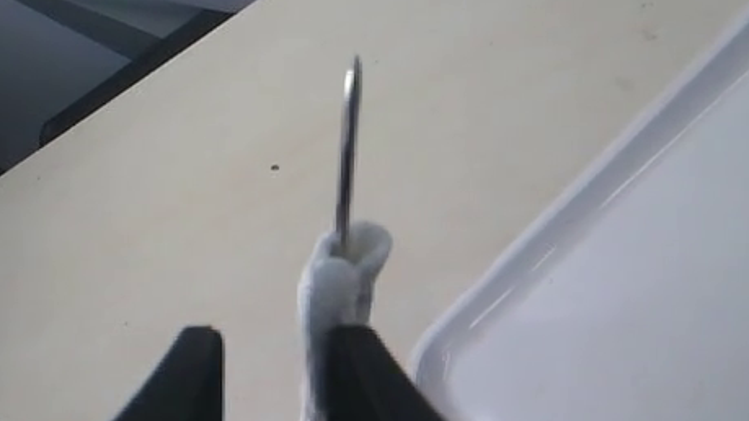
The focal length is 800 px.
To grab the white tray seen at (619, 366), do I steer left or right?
right
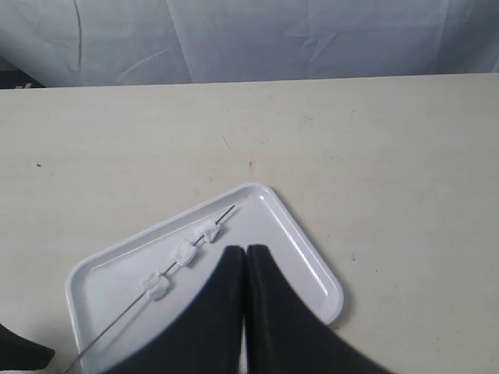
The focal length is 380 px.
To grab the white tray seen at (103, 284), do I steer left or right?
left
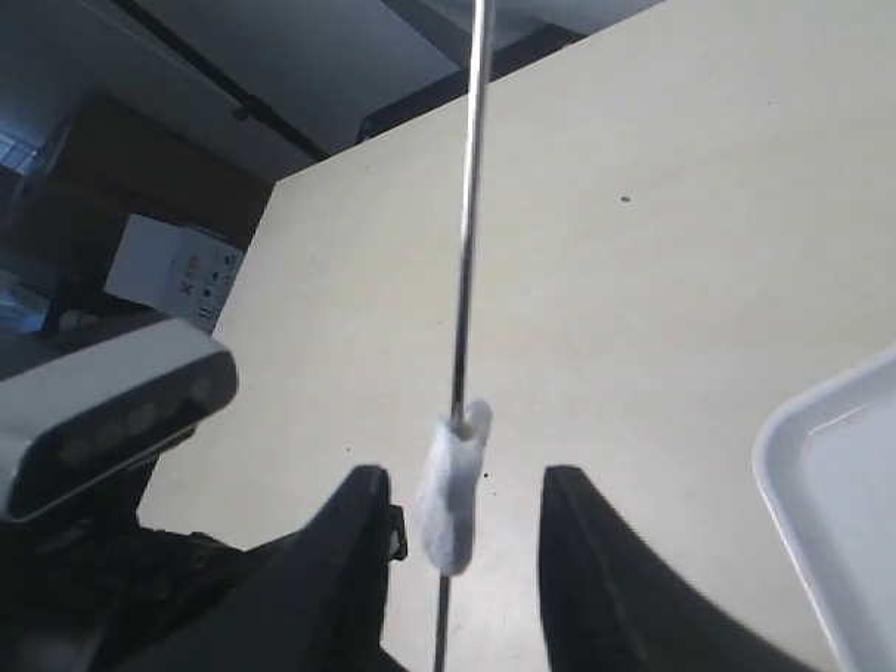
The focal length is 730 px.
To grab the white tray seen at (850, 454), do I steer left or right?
right
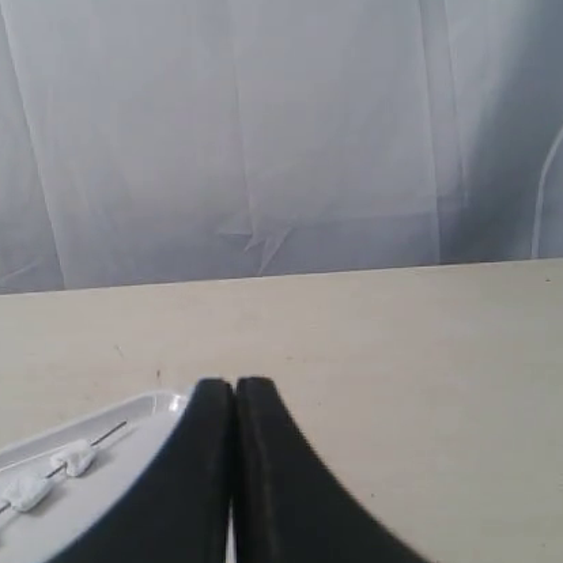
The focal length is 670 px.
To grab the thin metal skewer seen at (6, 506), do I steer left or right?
left
